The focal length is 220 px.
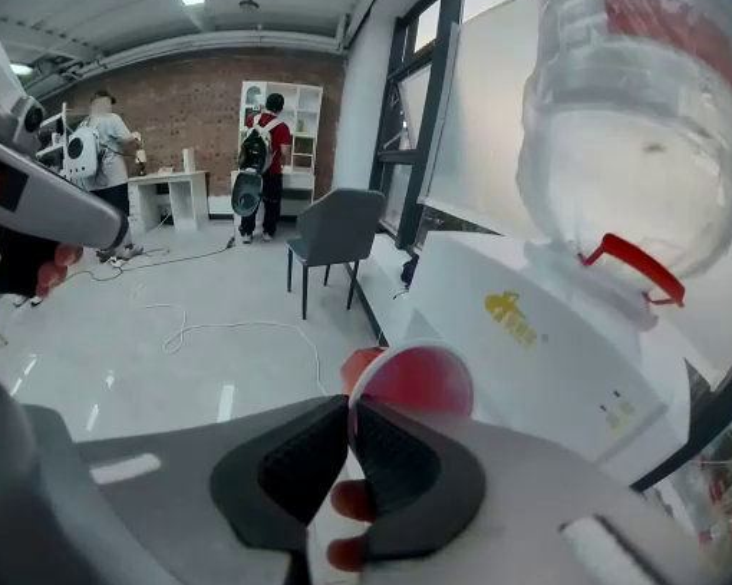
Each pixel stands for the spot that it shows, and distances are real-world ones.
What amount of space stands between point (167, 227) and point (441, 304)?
3.60 metres

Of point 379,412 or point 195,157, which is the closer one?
point 379,412

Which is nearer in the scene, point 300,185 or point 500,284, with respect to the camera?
point 500,284

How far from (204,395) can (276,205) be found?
7.056ft

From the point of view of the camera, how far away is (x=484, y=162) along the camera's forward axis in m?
0.91

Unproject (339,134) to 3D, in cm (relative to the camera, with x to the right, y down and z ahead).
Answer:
(-32.8, -210.1, 248.2)

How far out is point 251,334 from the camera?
1122 millimetres

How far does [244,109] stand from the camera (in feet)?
6.58

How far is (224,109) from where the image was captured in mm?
2014

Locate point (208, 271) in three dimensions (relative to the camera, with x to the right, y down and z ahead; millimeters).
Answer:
(-1315, -173, 1566)

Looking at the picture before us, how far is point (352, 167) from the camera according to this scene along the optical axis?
2.03 meters

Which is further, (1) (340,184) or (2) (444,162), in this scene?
(1) (340,184)

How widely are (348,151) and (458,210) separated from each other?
1584 millimetres

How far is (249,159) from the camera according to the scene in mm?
1916

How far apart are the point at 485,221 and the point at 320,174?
2662 mm

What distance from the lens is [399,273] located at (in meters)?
1.24

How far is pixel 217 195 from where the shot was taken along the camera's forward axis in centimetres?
258.0

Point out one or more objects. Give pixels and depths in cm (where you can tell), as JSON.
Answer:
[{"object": "white cable", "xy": [231, 324]}, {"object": "water dispenser", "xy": [547, 339]}, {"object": "red cup", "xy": [412, 384], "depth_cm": 13.0}, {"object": "grey chair", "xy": [339, 231], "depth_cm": 99.9}, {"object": "upturned clear bottle", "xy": [639, 93]}, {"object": "red lever", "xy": [643, 261]}]
